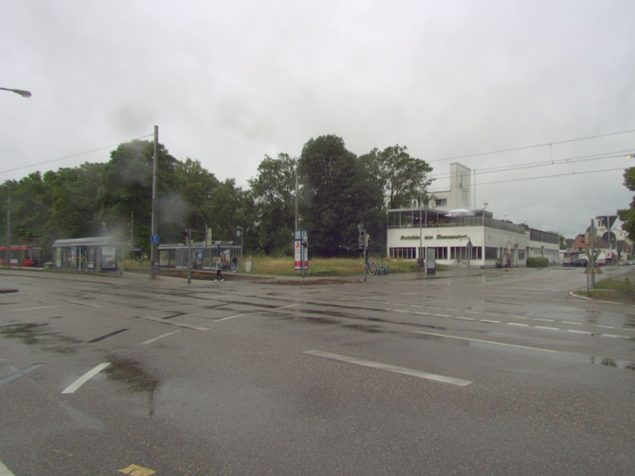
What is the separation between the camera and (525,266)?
69588mm

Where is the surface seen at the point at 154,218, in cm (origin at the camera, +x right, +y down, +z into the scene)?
(-2488, -293, 7386)

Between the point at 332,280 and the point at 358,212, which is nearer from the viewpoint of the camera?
the point at 332,280

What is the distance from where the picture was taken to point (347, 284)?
101ft

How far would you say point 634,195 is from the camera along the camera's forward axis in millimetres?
48890

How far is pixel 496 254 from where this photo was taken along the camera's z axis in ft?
194

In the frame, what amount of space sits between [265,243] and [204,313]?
60.9m

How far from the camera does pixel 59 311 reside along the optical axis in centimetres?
1346

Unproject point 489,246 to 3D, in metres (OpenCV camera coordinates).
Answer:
(20.75, 1.03, 56.02)

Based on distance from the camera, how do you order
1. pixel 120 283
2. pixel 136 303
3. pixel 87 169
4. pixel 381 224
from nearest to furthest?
pixel 136 303, pixel 120 283, pixel 381 224, pixel 87 169

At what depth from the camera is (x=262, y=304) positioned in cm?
1579

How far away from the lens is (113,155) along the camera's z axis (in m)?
71.4

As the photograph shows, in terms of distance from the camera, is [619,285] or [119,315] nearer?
[119,315]

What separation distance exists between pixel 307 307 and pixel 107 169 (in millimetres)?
63866

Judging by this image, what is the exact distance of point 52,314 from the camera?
12674 mm

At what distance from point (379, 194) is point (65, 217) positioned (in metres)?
51.6

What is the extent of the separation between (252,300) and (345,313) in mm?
5158

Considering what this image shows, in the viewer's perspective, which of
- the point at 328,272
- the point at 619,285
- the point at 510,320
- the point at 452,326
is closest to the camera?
the point at 452,326

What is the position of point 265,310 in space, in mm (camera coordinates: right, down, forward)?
(-1524, 2091, 14173)

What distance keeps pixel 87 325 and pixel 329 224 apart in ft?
172

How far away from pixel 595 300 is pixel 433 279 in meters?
19.5

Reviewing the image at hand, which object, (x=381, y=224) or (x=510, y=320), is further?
(x=381, y=224)

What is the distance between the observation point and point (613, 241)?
893 inches
